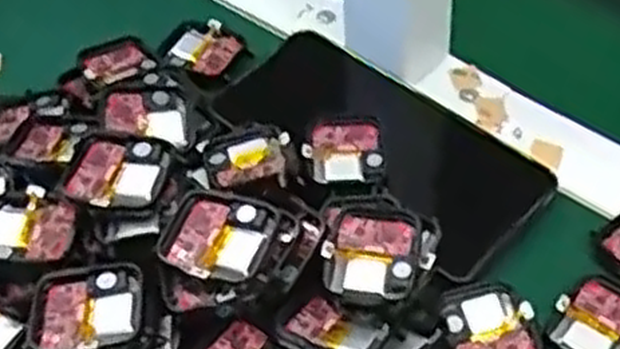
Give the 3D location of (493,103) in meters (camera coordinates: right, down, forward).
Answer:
(0.093, -0.036, 0.468)

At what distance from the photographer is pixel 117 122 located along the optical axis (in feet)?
1.396

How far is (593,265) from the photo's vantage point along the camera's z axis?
394mm

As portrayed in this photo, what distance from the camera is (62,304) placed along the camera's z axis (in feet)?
1.191

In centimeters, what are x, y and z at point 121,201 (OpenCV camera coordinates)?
(-7.7, 1.1, 38.3)

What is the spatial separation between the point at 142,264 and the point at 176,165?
4.7cm

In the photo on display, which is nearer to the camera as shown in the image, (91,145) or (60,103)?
(91,145)

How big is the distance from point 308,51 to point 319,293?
0.164 m

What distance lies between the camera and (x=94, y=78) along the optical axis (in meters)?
0.476

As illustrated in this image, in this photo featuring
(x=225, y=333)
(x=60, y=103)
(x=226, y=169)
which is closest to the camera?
(x=225, y=333)

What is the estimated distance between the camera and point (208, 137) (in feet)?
1.424

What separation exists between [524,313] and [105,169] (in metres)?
0.184

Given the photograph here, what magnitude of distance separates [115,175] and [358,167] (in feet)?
0.359

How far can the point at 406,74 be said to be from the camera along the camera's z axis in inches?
18.45

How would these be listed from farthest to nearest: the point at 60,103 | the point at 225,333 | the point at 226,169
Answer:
the point at 60,103 > the point at 226,169 > the point at 225,333

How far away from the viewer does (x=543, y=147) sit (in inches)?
17.65

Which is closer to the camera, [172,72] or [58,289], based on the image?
[58,289]

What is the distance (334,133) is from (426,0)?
80 mm

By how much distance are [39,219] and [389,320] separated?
15.5cm

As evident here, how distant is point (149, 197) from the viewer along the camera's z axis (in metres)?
0.386

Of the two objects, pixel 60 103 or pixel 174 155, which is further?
pixel 60 103

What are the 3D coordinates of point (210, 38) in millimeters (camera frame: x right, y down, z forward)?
(-54, -74, 509)

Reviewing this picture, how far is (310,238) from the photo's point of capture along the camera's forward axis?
382 mm
